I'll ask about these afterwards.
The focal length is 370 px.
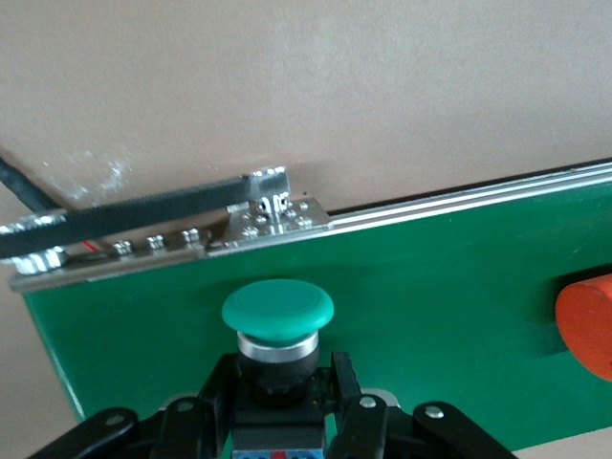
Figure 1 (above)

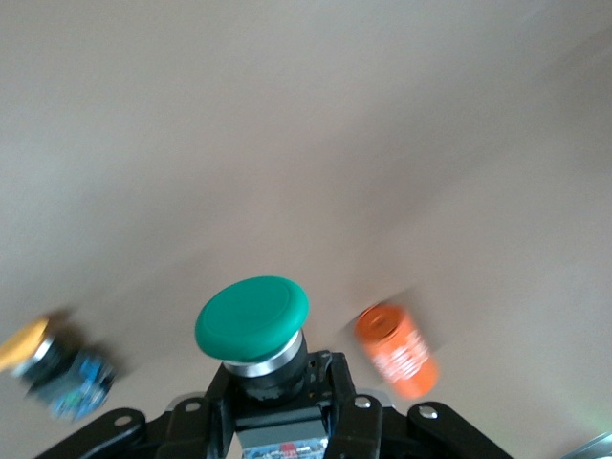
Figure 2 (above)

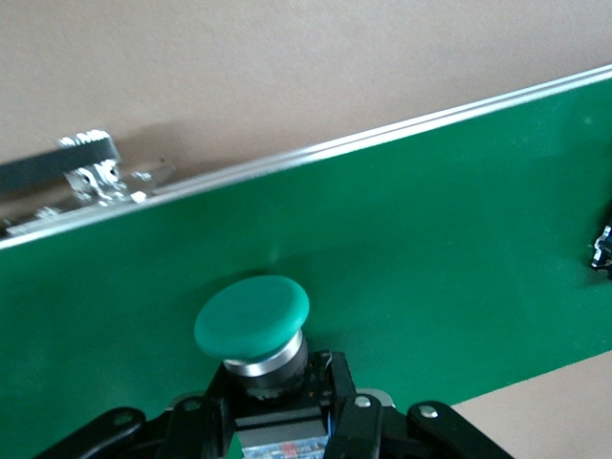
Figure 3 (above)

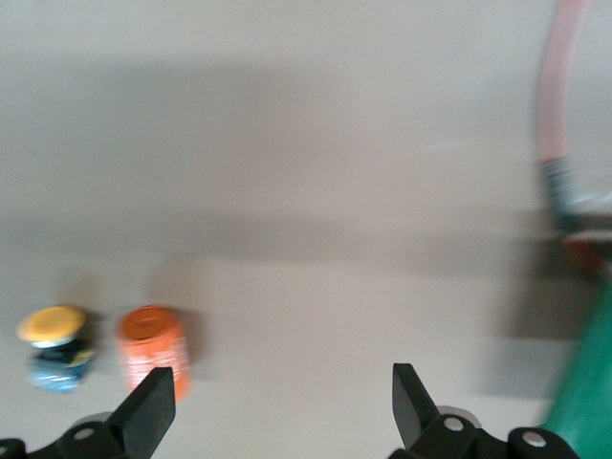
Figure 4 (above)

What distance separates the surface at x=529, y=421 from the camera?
0.352 m.

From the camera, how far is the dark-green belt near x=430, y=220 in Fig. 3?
0.153 m.

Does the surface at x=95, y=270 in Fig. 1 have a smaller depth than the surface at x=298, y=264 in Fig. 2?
Yes.

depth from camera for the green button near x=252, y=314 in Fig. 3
0.128 m.

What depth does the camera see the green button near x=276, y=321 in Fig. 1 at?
0.121 m.

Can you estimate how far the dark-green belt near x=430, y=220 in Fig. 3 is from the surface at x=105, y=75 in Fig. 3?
0.165 m.

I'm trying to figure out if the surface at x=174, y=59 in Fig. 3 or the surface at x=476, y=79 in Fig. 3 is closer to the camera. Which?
The surface at x=174, y=59 in Fig. 3.

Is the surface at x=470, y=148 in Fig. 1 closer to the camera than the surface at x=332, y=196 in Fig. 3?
No.

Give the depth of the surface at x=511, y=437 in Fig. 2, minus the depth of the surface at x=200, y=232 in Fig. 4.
0.158 m.

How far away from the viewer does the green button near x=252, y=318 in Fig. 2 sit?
0.126 m.

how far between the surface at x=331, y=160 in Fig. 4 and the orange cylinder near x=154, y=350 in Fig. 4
0.201 m.

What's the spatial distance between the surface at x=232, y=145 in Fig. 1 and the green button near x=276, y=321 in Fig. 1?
0.123 m.

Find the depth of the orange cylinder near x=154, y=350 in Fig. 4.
0.291 m.

